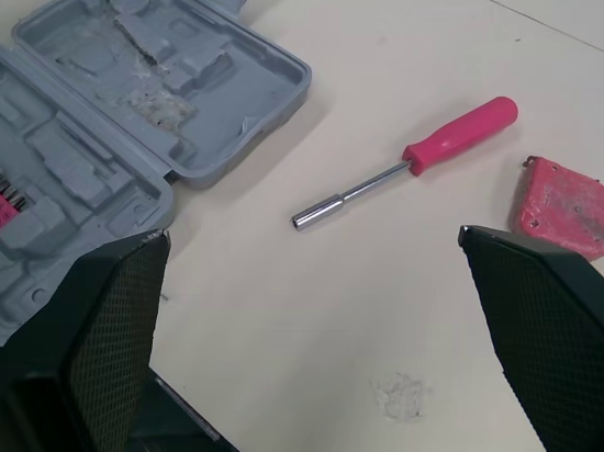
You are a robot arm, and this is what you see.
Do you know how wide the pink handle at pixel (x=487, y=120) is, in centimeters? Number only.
2.2
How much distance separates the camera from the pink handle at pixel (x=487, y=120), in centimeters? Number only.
30.3
